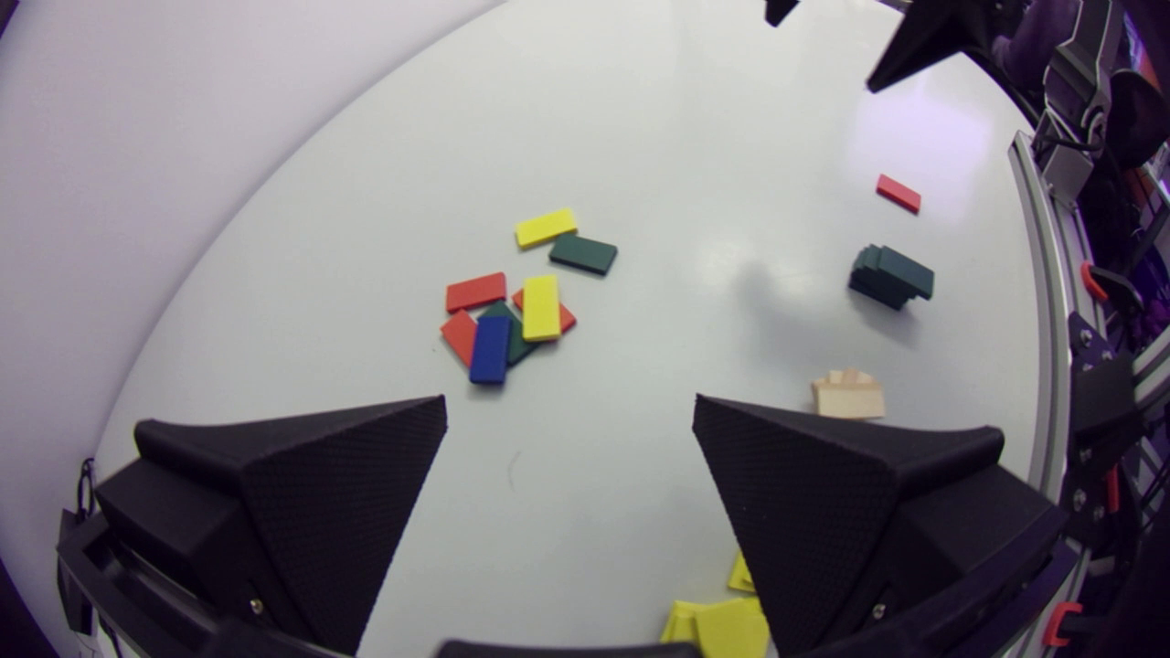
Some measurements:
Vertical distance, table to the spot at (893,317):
0.0 cm
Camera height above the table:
21.6 cm
